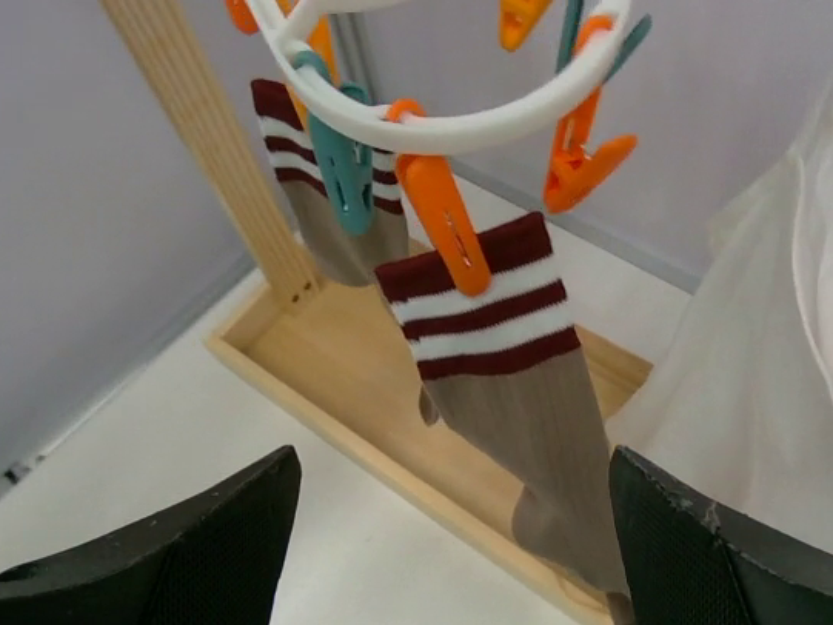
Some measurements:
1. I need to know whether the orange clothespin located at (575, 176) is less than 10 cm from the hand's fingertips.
No.
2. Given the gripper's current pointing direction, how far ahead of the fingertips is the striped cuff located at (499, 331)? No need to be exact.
Measured along the approach axis, the fingertips are short of the striped cuff located at (499, 331) by 8 cm.
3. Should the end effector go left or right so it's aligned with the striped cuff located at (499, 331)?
From the hand's current position, the striped cuff located at (499, 331) is to the right.
